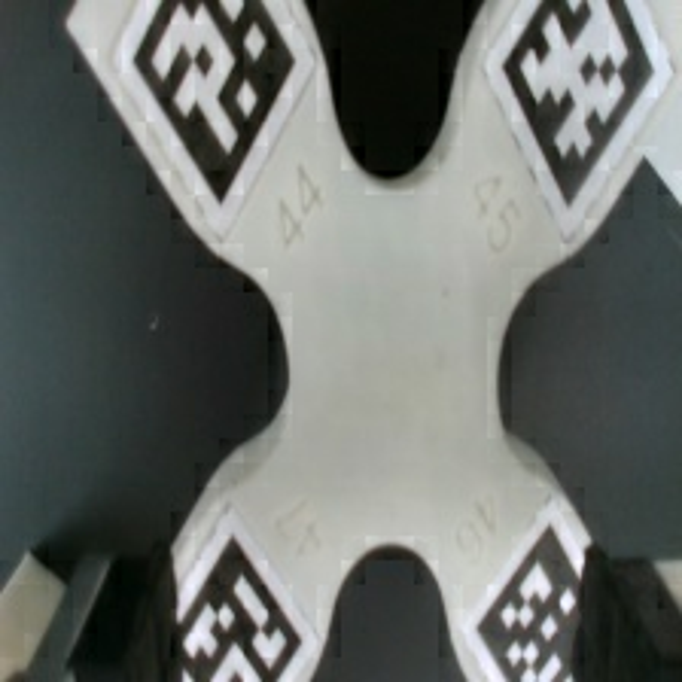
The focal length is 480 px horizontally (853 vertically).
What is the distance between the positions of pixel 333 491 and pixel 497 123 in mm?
51

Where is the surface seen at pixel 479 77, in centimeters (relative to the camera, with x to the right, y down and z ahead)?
(2.4, -2.6, 8.6)

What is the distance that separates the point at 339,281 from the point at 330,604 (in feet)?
0.129

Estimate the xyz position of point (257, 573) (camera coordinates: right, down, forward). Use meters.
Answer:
(-0.019, 0.028, 0.101)

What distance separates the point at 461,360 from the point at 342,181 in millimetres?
31

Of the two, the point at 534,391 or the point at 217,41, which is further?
the point at 534,391

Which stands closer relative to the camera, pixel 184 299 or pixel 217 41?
pixel 217 41

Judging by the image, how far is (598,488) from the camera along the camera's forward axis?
0.145 metres

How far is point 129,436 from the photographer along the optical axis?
0.452ft

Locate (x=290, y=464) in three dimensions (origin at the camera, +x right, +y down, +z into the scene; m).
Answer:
(-0.011, 0.015, 0.098)

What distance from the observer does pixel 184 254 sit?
5.16 inches

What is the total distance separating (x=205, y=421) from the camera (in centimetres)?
13.8

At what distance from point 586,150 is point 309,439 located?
6.0cm

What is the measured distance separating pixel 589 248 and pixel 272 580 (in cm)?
9.9

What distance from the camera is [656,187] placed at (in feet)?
0.431

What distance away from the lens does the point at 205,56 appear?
0.088 meters

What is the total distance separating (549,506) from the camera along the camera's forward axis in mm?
100

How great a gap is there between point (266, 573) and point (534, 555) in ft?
0.185

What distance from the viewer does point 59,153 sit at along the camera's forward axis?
0.415 ft

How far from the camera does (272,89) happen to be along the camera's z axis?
89 mm
